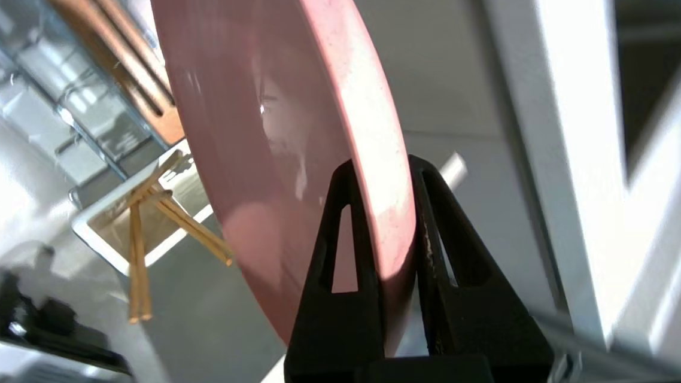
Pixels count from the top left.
1. How far off is the surface at column 186, row 194 from whoever took this picture in cm?
42.9
2. How far back from the lens is the surface at column 145, row 209 in cm?
40.9
3. The surface at column 138, row 213 and the surface at column 126, row 235: distance in cm?
2.5
4. Depth reading at the surface at column 126, row 235 in cm?
39.6
5. I want to know how far the surface at column 138, row 213 is from the camera. In cm, please.
40.6
6. What's the distance between the surface at column 370, row 0 and the surface at column 186, row 194 in cm?
28.0
7. How far away from the viewer does the surface at column 118, row 63 sit in cm?
37.3
